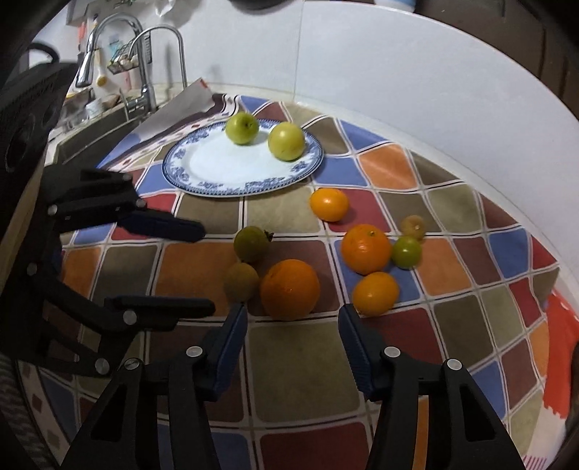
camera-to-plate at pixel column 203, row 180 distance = 234mm
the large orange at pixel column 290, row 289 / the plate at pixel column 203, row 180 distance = 176mm
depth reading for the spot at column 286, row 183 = 228mm
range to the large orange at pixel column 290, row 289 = 133mm
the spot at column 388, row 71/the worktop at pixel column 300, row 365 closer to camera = the worktop at pixel column 300, row 365
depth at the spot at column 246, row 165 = 264mm
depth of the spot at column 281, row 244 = 194mm
